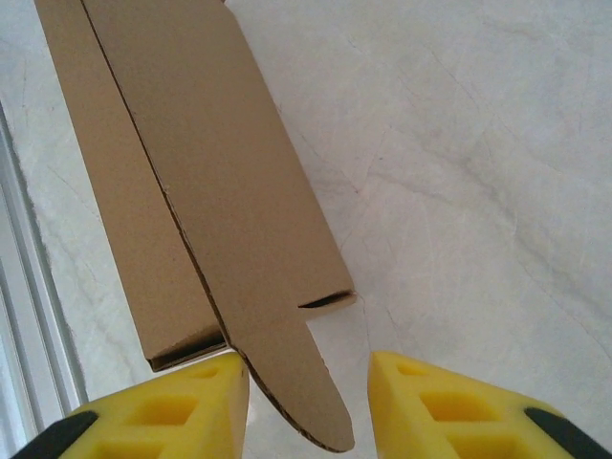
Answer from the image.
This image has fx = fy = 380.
### which is deeper the spot at pixel column 500, row 88 or the spot at pixel column 44, row 330
My answer is the spot at pixel column 44, row 330.

### which is deeper the spot at pixel column 479, row 306 or the spot at pixel column 117, row 367
My answer is the spot at pixel column 117, row 367.

### Find the distance between the spot at pixel column 345, row 228 and the camera. I need it in meters. No need to be exact.
Estimated at 0.29 m.

